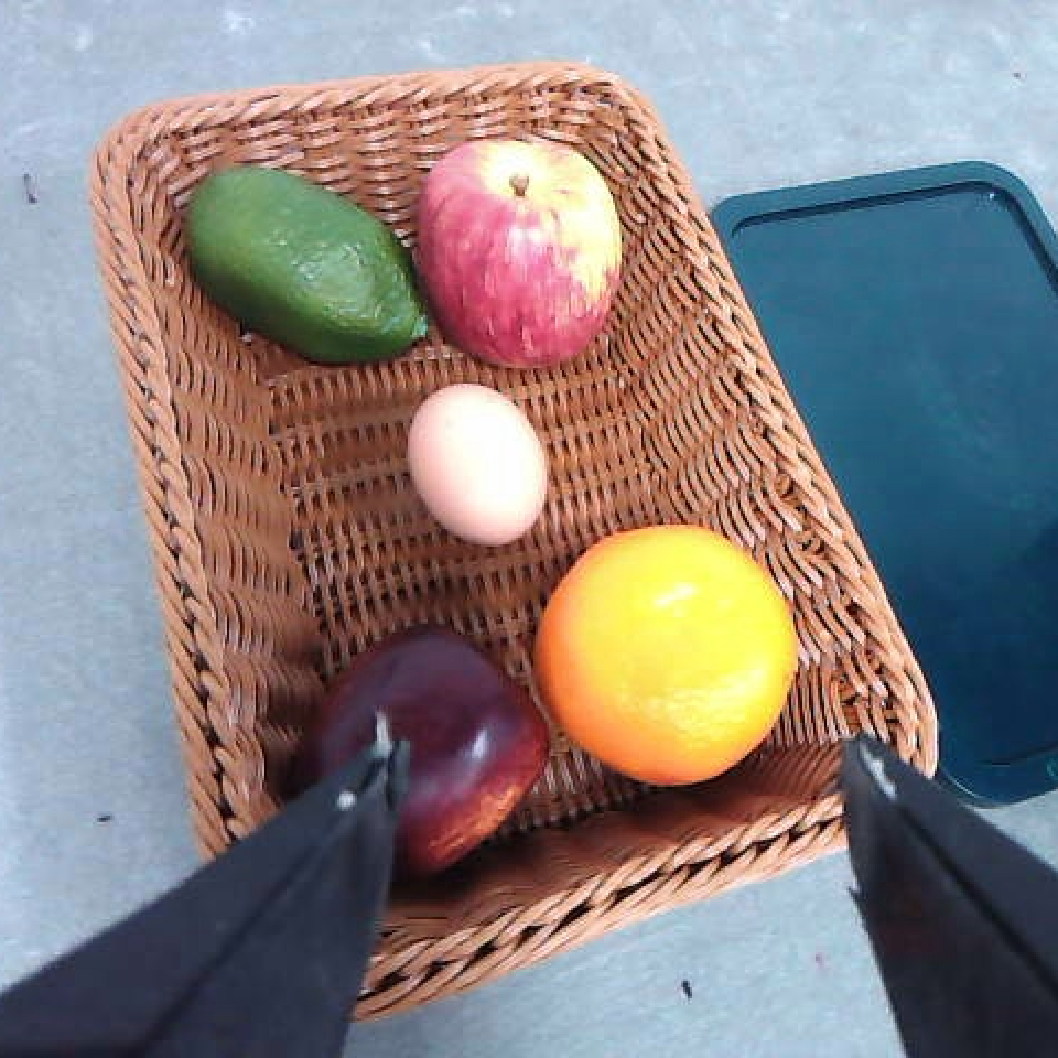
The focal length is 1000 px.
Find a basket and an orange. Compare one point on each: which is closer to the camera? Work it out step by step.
Basket: at (298, 545), depth ≈ 33.9 cm
Orange: at (664, 640), depth ≈ 27.7 cm
Compare the depths: 27.7 < 33.9
Answer: orange
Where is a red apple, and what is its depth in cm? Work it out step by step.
Position in the image: (519, 221)
Edges: (519, 142), (519, 364)
Size in pixels = 364 − 142 = 222 px
Physical size ≈ 7.5 cm
Depth = focal length × physical size ÷ size in pixels = 1000 × 7.5 ÷ 222 = 33.8 cm
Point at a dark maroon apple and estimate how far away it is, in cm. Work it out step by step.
Position in the image: (479, 737)
Edges: (340, 678), (505, 814)
Size in pixels = √((505 − 340)² + (814 − 678)²) = 214 px
Physical size ≈ 5.7 cm
Depth = focal length × physical size ÷ size in pixels = 1000 × 5.7 ÷ 214 = 26.6 cm
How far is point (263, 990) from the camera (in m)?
0.09
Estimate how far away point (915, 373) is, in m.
0.42
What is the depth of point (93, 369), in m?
0.37
